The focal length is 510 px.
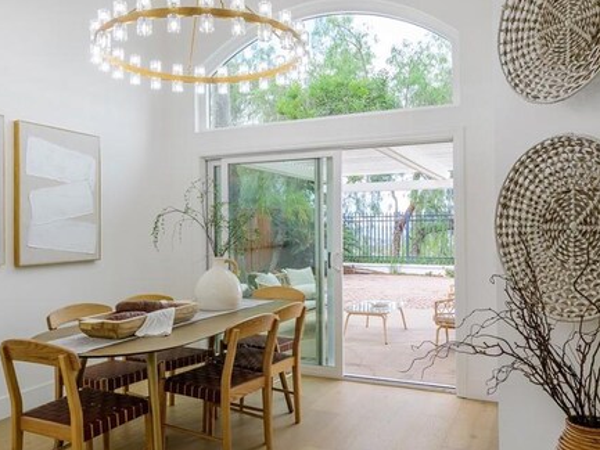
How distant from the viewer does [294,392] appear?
11.0 ft

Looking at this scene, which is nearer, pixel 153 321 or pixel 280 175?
pixel 153 321

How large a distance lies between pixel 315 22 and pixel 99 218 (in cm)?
257

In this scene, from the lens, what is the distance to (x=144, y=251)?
4760 millimetres

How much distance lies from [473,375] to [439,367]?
3.15 feet

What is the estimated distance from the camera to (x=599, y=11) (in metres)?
1.77

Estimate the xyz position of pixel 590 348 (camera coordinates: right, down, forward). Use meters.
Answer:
(1.06, 0.45, 1.90)

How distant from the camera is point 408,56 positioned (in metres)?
4.31

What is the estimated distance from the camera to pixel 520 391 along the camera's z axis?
2145 millimetres

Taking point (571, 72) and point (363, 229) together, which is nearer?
point (571, 72)

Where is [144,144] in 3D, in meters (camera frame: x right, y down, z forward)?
(-1.47, -0.76, 4.77)

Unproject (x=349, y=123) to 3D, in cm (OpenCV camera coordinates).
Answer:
(42, -85, 434)

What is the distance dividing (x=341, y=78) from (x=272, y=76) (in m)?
1.55

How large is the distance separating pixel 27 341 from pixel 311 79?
3354 millimetres

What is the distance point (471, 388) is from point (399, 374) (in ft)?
2.74

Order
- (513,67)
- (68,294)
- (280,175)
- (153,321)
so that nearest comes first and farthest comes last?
(513,67), (153,321), (68,294), (280,175)

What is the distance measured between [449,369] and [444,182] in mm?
4761

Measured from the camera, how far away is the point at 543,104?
2007mm

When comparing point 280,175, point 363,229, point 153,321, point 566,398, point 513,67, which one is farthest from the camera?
point 363,229

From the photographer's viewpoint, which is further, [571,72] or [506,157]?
[506,157]

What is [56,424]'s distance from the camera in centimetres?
210

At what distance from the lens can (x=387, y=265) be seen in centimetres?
1084

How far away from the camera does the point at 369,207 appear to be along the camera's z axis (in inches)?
421
